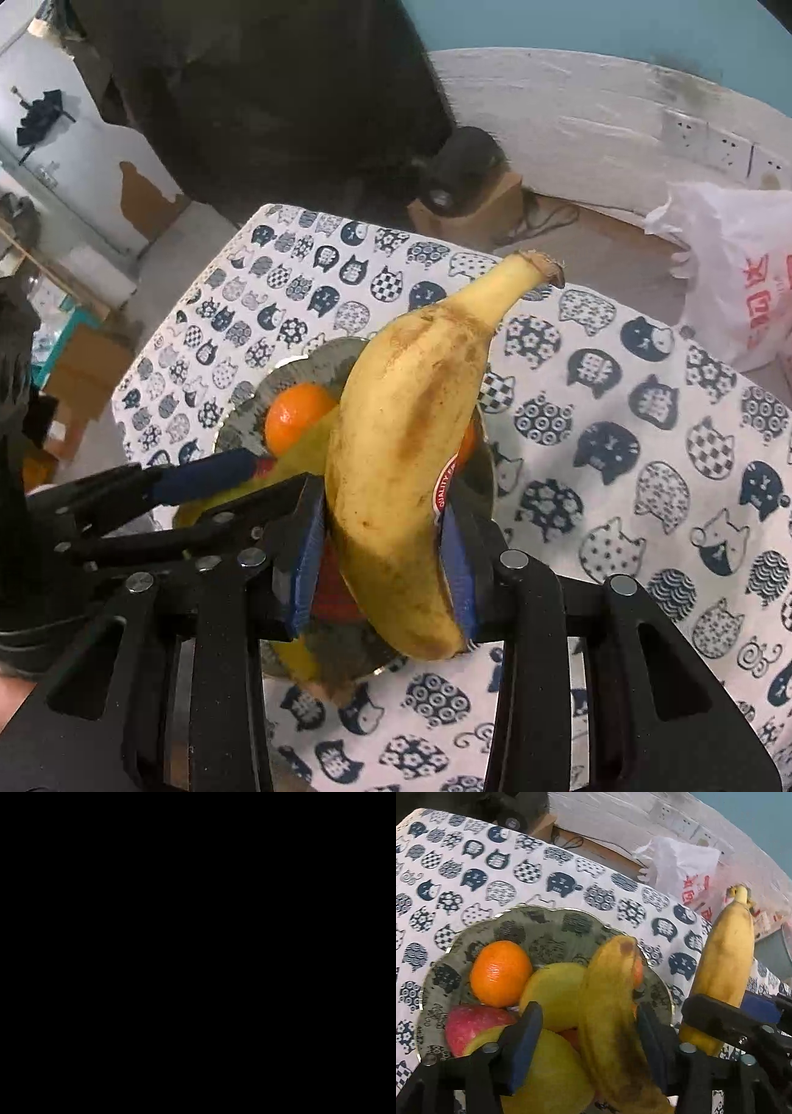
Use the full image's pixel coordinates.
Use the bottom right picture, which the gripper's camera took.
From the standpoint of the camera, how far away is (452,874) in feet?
0.824

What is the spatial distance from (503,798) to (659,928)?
0.676 m

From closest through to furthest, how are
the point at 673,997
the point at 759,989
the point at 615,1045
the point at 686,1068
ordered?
the point at 686,1068, the point at 615,1045, the point at 673,997, the point at 759,989

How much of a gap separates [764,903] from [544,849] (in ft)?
2.977

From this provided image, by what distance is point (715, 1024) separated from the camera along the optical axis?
93 millimetres

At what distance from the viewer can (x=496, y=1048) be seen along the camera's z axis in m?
0.074

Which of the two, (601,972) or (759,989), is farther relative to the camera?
(759,989)

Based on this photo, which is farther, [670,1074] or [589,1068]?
[589,1068]

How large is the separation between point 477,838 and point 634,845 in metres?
0.651

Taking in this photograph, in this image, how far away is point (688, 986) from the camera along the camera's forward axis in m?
0.253

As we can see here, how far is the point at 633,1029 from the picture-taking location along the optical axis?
128mm

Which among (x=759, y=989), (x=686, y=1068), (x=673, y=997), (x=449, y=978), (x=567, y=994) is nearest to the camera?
(x=686, y=1068)

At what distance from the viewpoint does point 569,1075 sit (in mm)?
111

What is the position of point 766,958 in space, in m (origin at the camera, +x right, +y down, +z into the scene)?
(0.729, 0.024, 0.697)

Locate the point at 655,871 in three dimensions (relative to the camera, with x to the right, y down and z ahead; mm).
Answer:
(209, -270, 664)

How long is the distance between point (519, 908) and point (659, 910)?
0.190m

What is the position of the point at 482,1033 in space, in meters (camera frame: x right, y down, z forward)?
(-0.066, 0.048, 0.110)

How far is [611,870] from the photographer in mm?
297

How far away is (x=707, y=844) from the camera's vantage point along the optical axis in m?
0.633

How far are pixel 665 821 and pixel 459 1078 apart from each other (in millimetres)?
823

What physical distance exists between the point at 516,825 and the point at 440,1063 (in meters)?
0.733

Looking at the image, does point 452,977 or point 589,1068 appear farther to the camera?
point 452,977

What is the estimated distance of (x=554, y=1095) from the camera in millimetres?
99
